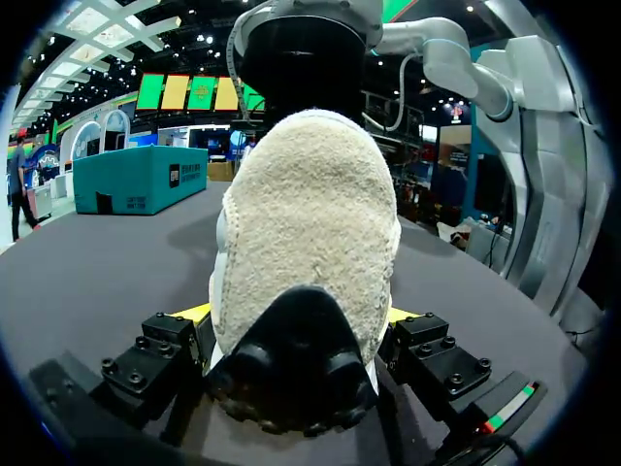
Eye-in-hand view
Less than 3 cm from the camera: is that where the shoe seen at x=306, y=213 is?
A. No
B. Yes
A
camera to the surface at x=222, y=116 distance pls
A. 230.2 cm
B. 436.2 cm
B
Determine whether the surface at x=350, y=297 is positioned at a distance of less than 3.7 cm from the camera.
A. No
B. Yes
A
